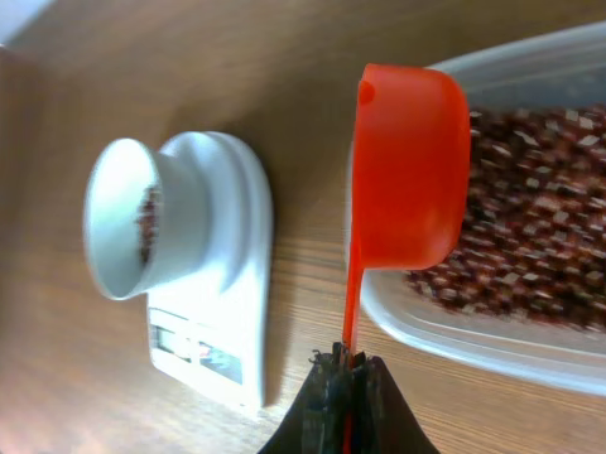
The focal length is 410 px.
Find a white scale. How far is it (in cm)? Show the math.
Pixel: (207, 307)
Endpoints: (203, 393), (217, 133)
Size in the image = √((217 − 203)² + (393 − 133)²) = 260 px
Real size ≈ 22.2 cm
Depth = focal length × real size / size in the image = 410 × 22.2 / 260 = 35.0 cm
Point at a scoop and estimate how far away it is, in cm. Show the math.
Pixel: (413, 124)
Endpoints: (352, 207), (463, 213)
Size in the image = √((463 − 352)² + (213 − 207)²) = 111 px
Real size ≈ 2.8 cm
Depth = focal length × real size / size in the image = 410 × 2.8 / 111 = 10.3 cm
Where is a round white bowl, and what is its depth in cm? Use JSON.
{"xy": [131, 169], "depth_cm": 33.6}
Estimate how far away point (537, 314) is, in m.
0.168
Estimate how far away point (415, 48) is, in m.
0.259
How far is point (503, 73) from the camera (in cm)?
15.5
